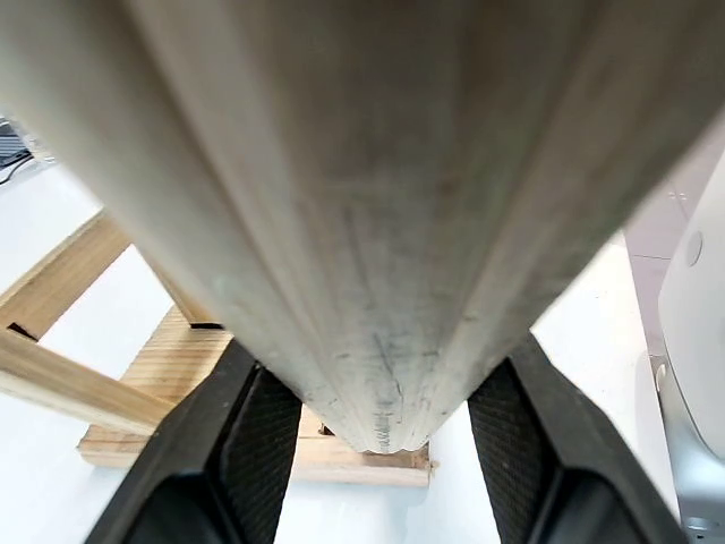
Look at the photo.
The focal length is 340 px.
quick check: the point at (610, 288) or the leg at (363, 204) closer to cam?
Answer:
the leg at (363, 204)
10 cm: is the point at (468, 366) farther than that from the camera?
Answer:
no
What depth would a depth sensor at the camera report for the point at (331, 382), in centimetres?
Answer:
roughly 6.9 cm
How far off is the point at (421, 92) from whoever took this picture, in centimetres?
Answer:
roughly 3.0 cm
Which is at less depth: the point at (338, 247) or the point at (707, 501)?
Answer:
the point at (338, 247)
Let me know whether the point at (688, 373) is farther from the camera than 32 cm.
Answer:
no
